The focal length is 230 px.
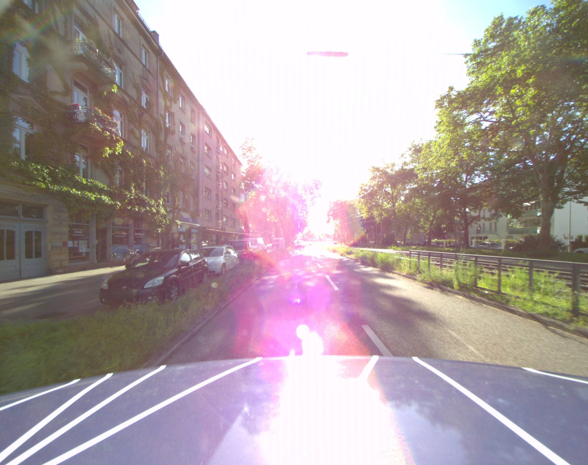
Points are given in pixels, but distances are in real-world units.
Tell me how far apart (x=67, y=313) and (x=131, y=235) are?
11909 mm

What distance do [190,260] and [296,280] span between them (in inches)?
167

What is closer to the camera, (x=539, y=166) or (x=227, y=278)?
(x=227, y=278)

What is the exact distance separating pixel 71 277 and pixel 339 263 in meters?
15.9

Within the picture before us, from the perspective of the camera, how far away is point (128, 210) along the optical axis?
15901mm

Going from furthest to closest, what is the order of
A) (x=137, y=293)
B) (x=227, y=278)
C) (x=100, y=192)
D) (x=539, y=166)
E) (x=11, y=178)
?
(x=539, y=166)
(x=100, y=192)
(x=11, y=178)
(x=227, y=278)
(x=137, y=293)

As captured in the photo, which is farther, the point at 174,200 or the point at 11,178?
the point at 174,200

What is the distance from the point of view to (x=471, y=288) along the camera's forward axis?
5573mm

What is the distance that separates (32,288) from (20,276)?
225cm

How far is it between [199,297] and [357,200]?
45.5 m

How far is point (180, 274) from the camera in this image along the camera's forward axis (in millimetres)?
6944

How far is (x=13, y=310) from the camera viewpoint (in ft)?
20.8

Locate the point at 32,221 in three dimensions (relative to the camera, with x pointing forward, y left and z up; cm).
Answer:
(1073, 1194, 47)

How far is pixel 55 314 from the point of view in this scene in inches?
241

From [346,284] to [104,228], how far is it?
15.1 m

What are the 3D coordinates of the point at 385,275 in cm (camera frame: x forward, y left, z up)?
(1064, -439, -206)

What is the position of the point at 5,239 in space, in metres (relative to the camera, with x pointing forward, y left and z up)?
(11.86, 14.55, -0.37)

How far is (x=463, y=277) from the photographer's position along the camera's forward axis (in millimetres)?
6037

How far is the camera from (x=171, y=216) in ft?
71.1

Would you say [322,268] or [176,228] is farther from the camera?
[176,228]

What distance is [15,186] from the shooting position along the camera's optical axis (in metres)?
9.76

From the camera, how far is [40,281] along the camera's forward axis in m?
10.3

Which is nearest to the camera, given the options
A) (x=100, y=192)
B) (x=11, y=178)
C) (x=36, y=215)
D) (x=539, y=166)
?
(x=11, y=178)
